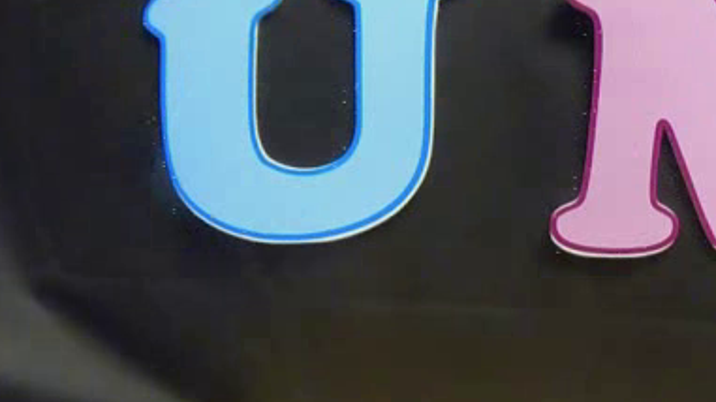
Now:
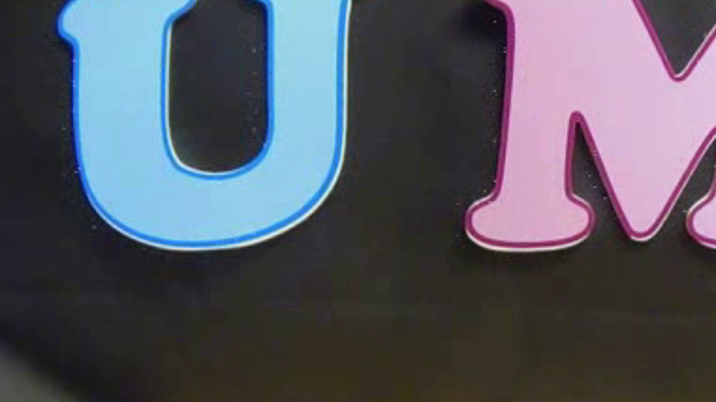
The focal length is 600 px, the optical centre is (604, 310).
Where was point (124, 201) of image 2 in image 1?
[209, 192]
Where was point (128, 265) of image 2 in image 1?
[210, 255]
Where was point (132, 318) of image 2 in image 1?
[213, 306]
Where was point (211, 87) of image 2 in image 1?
[299, 84]
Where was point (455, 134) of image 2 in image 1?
[543, 138]
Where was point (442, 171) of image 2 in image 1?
[529, 175]
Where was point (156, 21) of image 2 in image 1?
[243, 18]
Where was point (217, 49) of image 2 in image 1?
[304, 48]
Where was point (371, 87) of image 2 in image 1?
[459, 90]
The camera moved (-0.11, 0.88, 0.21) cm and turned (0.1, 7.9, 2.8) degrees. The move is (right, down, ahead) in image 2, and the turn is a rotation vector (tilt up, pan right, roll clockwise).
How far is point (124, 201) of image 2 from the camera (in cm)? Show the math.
In image 1: (209, 192)
Lens distortion: too large to triangulate
Depth by eye ≈ 43.3 cm
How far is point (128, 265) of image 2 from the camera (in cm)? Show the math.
In image 1: (210, 255)
Lens distortion: too large to triangulate
Depth by eye ≈ 47.5 cm
